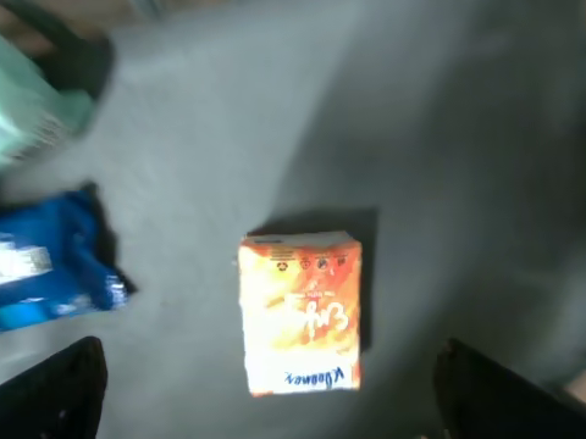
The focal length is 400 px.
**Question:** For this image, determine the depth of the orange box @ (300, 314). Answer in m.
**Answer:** 0.171 metres

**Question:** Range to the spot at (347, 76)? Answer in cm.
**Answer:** 18.0 centimetres

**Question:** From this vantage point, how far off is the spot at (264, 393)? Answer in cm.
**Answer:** 17.8 centimetres

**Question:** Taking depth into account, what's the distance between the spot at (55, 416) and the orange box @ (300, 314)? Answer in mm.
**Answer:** 107 millimetres

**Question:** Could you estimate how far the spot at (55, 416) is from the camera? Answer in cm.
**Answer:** 7.7 centimetres

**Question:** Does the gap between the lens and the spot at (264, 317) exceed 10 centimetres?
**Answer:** Yes

